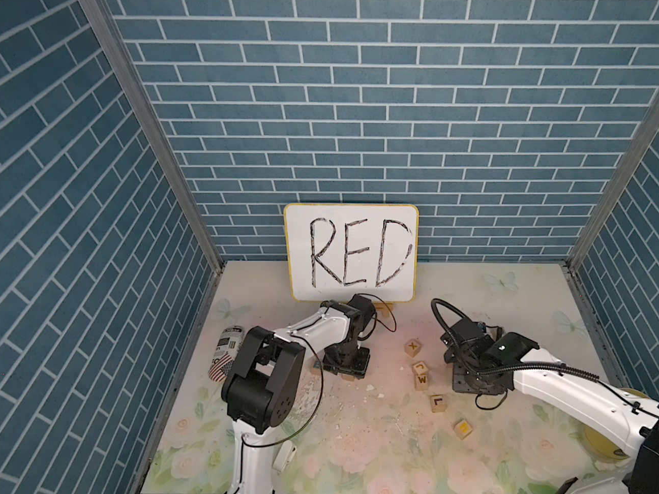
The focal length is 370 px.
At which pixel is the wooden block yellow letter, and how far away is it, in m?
(463, 428), 0.860 m
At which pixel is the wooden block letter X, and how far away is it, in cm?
(412, 347), 99.8 cm
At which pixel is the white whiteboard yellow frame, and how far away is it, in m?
(337, 253), 1.011 m
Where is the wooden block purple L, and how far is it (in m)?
(438, 403), 0.902 m
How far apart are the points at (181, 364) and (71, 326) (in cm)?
40.0
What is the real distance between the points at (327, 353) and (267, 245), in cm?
50.2
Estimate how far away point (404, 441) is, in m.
0.872
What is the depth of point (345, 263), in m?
1.022
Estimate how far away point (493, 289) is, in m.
1.177
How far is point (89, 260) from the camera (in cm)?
72.2
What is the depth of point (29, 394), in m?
0.593
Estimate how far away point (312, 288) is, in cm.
105.1
